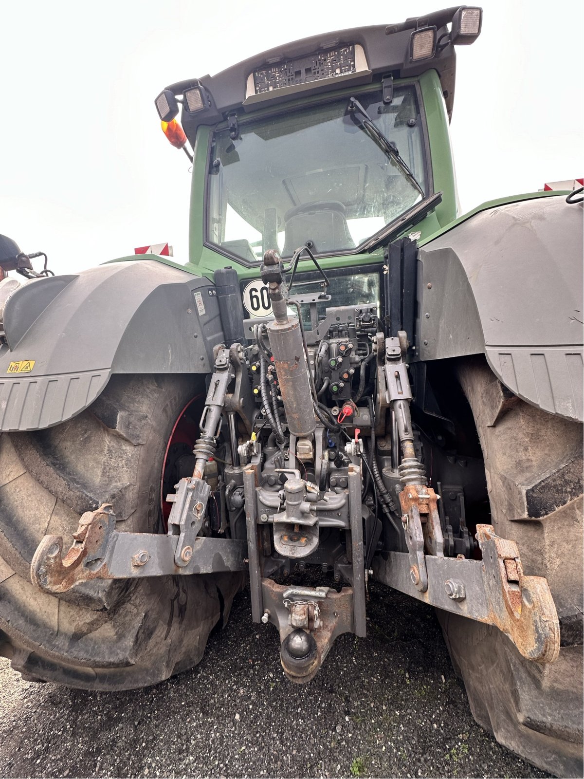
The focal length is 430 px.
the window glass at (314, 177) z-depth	242.1 centimetres
